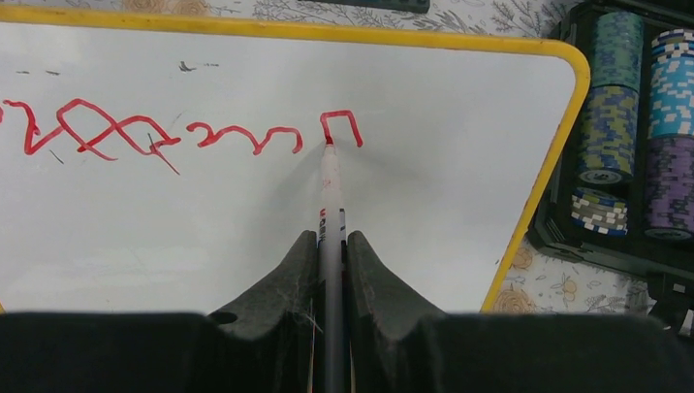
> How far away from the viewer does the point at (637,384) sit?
approx. 3.1 cm
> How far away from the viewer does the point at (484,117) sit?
approx. 18.1 cm
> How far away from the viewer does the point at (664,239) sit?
approx. 30.2 cm
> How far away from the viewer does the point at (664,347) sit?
approx. 3.3 cm
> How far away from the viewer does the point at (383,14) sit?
approx. 38.6 cm
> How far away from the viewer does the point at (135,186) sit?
approx. 19.4 cm
